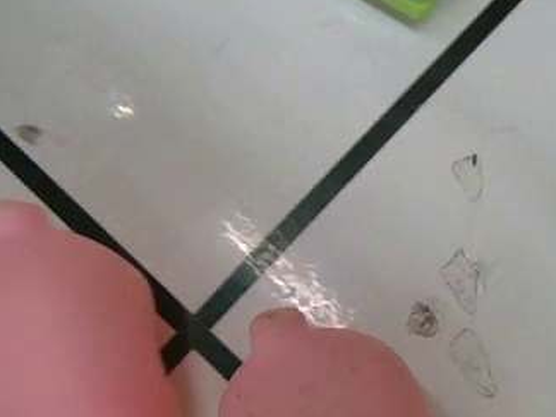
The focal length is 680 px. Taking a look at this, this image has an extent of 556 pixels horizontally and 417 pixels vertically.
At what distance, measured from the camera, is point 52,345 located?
9.0cm

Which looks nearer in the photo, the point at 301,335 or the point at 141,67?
the point at 301,335

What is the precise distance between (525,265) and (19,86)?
0.305 feet

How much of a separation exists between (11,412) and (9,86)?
6.3 centimetres

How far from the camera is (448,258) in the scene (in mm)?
109

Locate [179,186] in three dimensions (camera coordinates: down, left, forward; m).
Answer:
(-0.003, 0.016, 0.119)

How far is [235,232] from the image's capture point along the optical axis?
0.115 meters

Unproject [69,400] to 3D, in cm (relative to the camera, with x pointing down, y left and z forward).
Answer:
(2.5, 2.7, 8.8)

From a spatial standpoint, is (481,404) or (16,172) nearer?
(481,404)

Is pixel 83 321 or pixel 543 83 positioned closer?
pixel 83 321

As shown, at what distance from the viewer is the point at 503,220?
11.0 centimetres

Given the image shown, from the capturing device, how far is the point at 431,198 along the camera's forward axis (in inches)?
4.42

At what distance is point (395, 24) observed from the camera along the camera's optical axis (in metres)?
0.121

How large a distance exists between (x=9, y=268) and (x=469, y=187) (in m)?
0.071

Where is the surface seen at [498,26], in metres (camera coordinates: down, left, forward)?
(-0.031, -0.038, 0.118)

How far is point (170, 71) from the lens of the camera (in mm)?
124

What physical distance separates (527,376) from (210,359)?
5.2 cm

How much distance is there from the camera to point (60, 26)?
129mm

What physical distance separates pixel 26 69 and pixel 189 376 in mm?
62

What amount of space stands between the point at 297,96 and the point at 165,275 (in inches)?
1.49

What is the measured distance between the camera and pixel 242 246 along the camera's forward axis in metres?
0.115
